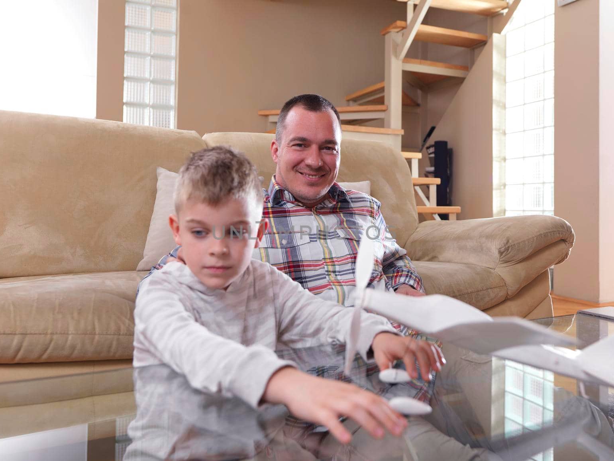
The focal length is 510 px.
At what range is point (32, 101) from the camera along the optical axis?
13.6 ft

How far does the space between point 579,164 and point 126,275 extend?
294cm

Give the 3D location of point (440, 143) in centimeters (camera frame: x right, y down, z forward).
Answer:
(126, -82, 485)

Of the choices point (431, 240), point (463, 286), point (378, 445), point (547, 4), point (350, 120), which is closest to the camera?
point (378, 445)

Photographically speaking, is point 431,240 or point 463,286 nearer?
point 463,286

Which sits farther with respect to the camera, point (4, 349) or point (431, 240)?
point (431, 240)

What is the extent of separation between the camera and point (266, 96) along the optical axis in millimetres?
4794

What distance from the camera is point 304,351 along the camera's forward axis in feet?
2.25

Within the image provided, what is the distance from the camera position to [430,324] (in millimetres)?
431

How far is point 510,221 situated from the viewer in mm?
1802

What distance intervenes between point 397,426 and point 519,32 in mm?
4580

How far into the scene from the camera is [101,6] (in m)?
3.66

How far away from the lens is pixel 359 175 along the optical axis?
202cm

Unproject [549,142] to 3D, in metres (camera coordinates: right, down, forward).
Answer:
(1.86, -0.68, 3.95)

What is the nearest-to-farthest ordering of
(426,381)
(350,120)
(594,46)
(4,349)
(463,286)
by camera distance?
1. (426,381)
2. (4,349)
3. (463,286)
4. (594,46)
5. (350,120)

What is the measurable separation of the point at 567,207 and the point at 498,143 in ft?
3.79

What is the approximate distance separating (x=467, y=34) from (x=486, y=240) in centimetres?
315

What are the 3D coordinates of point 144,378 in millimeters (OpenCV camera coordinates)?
(-192, 174, 604)

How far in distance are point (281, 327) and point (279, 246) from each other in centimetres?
51

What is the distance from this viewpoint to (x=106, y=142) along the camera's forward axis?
1702 mm

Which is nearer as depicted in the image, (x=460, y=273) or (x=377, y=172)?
(x=460, y=273)

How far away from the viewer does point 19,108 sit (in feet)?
13.5

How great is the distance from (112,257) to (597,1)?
3212 millimetres
